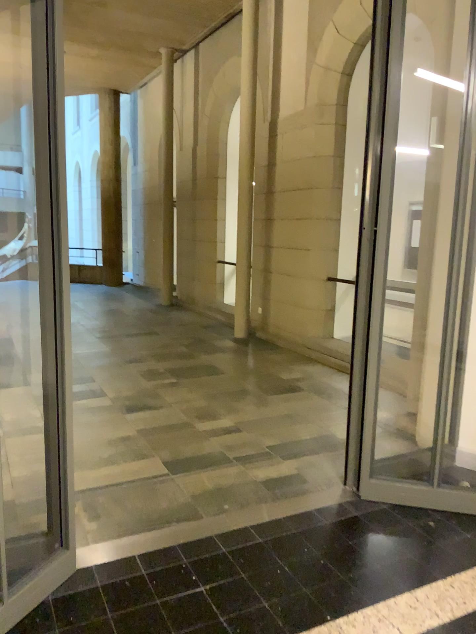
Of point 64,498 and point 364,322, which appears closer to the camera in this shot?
point 64,498

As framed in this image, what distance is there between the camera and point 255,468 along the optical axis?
344 centimetres

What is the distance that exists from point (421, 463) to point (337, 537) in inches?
35.4

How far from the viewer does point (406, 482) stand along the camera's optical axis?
9.96ft

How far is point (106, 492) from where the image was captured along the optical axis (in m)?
3.07

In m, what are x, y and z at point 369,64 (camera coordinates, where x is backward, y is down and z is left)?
(-2.87, -1.34, -0.72)

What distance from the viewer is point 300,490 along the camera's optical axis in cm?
318

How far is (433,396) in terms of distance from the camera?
9.57 ft

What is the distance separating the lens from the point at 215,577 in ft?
7.74

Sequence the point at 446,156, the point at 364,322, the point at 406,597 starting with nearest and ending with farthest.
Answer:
1. the point at 406,597
2. the point at 446,156
3. the point at 364,322

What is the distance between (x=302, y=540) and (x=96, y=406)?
7.81ft

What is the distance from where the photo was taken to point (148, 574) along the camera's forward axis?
7.78ft

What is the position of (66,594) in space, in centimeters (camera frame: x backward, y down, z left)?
(-222, 120, 71)

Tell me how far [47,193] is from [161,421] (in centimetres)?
252

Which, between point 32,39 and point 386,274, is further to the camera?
point 386,274

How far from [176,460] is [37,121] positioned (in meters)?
2.29

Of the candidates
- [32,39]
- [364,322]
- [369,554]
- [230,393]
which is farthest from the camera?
[230,393]

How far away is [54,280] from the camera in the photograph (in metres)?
2.13

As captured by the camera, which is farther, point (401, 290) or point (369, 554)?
point (401, 290)

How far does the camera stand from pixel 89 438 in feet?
12.6

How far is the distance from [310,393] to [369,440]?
1927mm

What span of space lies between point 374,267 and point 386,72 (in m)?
1.02

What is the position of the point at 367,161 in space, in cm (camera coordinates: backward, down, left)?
(-290, -82, -71)
